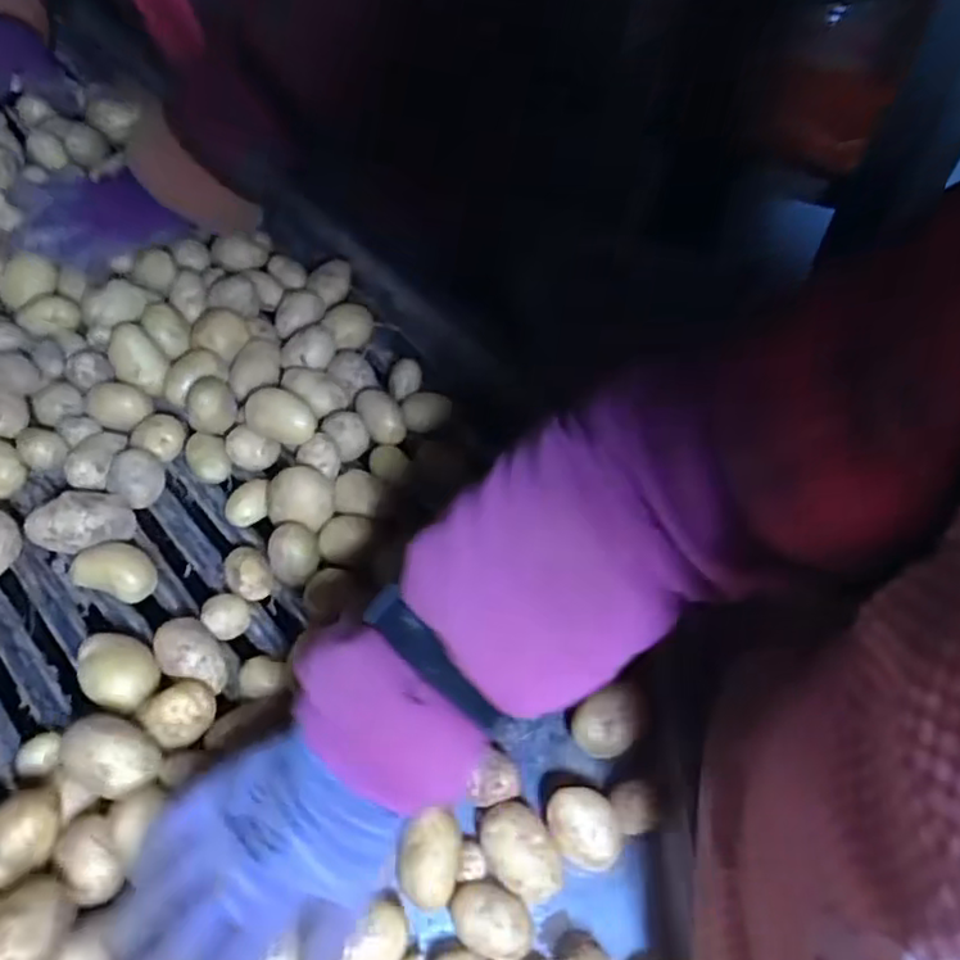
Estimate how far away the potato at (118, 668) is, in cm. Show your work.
Opposite edges: (76, 673), (161, 673)
Physical size ≈ 5.1 cm
Apparent size = 161 - 76 = 85 px
Focal length ≈ 790 px
Depth = focal length × physical size / apparent size = 790 × 5.1 / 85 = 47.4 cm
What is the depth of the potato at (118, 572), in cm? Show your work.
Opposite edges: (75, 555), (157, 584)
Physical size ≈ 5.7 cm
Apparent size = √((157 - 75)² + (584 - 555)²) = 87 px
Depth = focal length × physical size / apparent size = 790 × 5.7 / 87 = 51.8 cm
